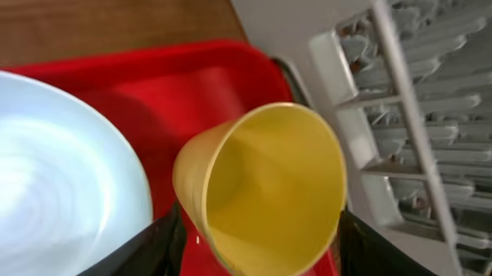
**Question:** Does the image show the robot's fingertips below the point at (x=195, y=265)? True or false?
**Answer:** False.

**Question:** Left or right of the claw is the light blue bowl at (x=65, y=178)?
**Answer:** My answer: left.

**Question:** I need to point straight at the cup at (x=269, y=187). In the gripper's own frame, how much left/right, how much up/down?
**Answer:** It's 0.6 cm to the right and 3.0 cm down in the gripper's frame.

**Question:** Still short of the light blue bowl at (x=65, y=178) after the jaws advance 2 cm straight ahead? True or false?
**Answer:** true

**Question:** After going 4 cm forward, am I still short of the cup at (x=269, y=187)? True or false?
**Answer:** true

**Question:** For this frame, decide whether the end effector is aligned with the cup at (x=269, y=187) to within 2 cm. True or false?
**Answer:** false

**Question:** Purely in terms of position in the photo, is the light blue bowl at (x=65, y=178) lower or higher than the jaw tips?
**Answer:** The light blue bowl at (x=65, y=178) is higher in the photo.

